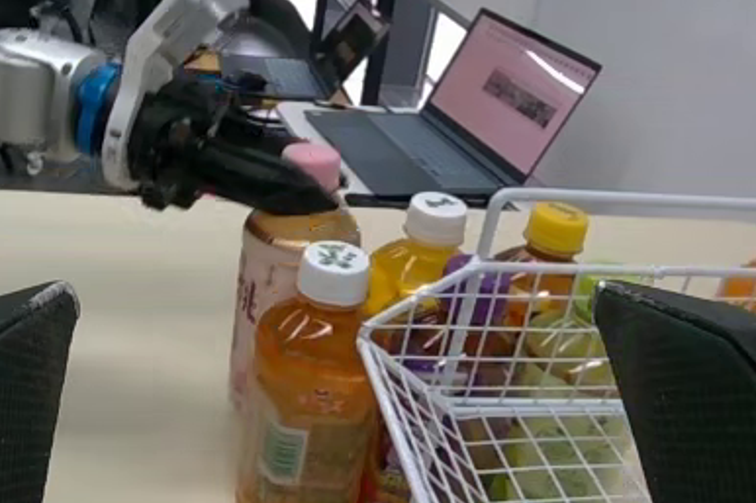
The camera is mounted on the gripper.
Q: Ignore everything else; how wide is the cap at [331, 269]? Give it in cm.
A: Looks like 3.1 centimetres.
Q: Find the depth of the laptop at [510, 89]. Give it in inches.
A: Maybe 49.1 inches.
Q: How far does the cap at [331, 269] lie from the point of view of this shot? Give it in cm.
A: About 33.1 centimetres from the camera.
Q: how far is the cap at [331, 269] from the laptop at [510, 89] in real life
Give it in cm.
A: It's about 101.3 centimetres.
